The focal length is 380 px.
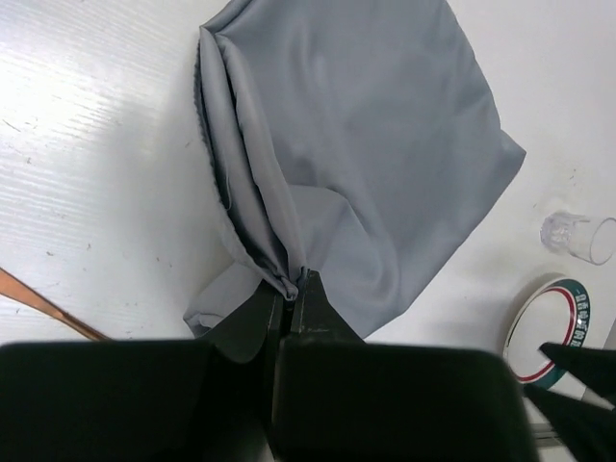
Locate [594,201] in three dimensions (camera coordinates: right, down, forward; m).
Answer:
(0.441, -0.051, 0.576)

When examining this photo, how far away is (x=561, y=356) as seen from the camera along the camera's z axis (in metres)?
0.37

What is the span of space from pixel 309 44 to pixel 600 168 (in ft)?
1.65

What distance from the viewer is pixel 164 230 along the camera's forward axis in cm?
31.1

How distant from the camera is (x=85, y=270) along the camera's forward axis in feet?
0.96

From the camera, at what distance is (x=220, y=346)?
0.07 meters

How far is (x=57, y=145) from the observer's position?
265 millimetres

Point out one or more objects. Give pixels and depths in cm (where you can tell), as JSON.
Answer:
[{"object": "cloth", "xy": [356, 125], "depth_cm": 36.4}, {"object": "small clear glass", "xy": [577, 236]}, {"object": "knife", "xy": [38, 303], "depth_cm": 28.4}, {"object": "plate", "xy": [553, 322], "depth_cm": 60.8}, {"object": "counter", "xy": [86, 125], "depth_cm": 27.0}]

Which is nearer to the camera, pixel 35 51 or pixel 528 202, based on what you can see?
pixel 35 51

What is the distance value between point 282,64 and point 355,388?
327 millimetres

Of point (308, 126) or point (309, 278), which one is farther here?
point (308, 126)

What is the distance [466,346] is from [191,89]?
0.47 m

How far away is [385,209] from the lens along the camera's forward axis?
401mm

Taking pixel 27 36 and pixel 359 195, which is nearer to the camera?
pixel 27 36

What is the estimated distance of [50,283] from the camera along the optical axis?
0.28 m

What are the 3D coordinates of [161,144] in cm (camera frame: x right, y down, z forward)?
(-11.5, -7.0, 29.5)

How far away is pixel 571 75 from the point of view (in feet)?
1.58

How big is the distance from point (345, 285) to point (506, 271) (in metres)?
0.27
